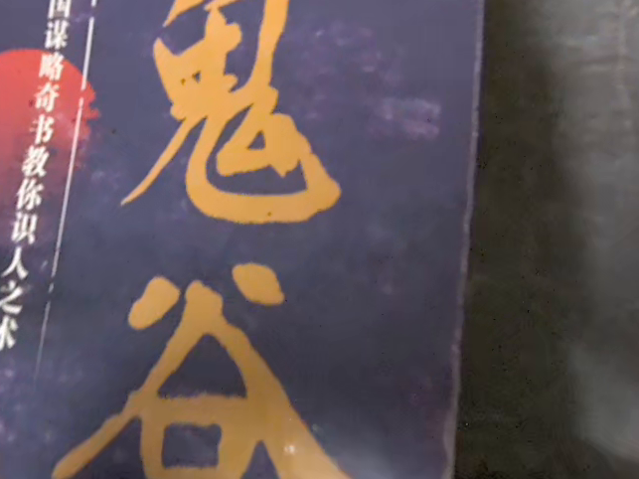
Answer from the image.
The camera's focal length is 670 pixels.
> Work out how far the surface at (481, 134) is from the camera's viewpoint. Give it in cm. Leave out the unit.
11.1
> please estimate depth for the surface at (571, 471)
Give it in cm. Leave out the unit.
10.2
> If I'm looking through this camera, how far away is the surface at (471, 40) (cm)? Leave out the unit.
9.5
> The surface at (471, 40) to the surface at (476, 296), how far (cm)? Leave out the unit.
3.8
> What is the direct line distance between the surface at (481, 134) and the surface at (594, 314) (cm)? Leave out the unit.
3.0
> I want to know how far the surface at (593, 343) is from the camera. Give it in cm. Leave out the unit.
10.1
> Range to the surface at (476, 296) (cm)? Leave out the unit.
11.1
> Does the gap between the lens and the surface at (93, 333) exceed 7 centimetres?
Yes
